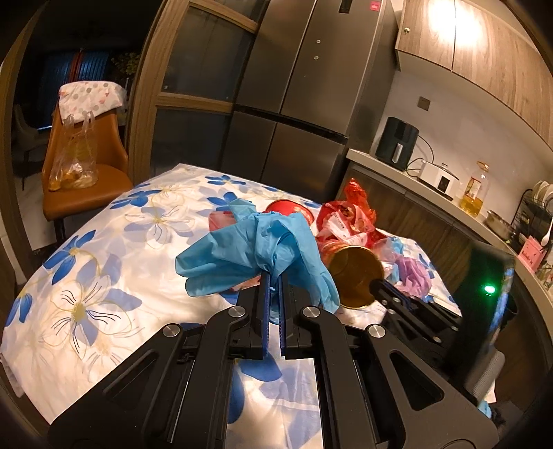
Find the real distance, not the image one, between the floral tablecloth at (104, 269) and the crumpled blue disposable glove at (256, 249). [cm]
18.8 cm
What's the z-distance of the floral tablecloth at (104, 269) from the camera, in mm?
169 mm
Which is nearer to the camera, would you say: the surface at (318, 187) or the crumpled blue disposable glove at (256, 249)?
The crumpled blue disposable glove at (256, 249)
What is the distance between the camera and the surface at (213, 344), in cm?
6.0 cm
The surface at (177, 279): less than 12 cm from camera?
Nope
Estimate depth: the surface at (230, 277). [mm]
129 mm
